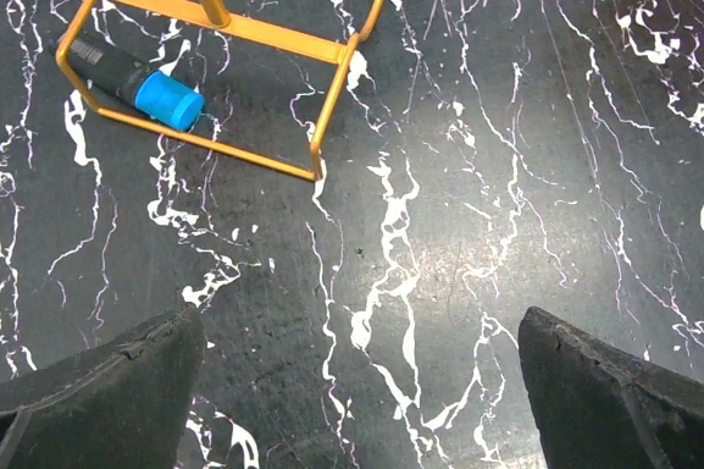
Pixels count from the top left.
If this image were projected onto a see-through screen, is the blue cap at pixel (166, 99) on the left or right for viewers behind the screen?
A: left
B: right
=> B: right
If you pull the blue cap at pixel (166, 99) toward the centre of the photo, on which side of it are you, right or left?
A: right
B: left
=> A: right
